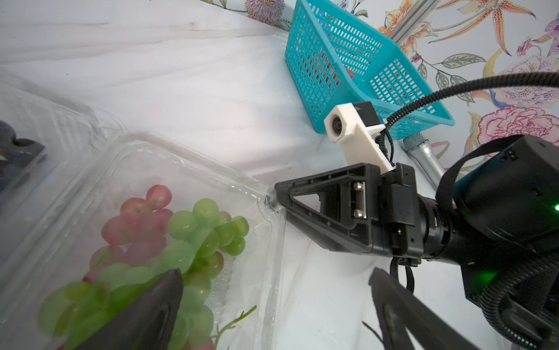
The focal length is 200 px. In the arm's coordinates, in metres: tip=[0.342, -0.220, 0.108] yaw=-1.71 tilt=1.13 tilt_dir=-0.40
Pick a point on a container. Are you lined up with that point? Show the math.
Container: pixel (134, 161)
Spot straight below the gripper: (223, 294)
Error right in the image ≈ -0.098 m
Error up in the image ≈ 0.097 m
Image right, in the arm's axes = (cos(yaw), sin(yaw)) = (cos(-1.71), sin(-1.71)) = (-0.139, -0.990)
Image up, in the arm's axes = (-sin(yaw), cos(yaw)) = (0.990, -0.139)
Move = error right × image right + error up × image up = -0.098 × (-0.139, -0.990) + 0.097 × (0.990, -0.139) = (0.110, 0.084) m
Target = tip + move = (0.342, -0.220) + (0.110, 0.084) = (0.452, -0.136) m
Length of the move = √(0.110² + 0.084²) = 0.138 m
Lined up (within 0.02 m)? 0.138 ≥ 0.02, so no
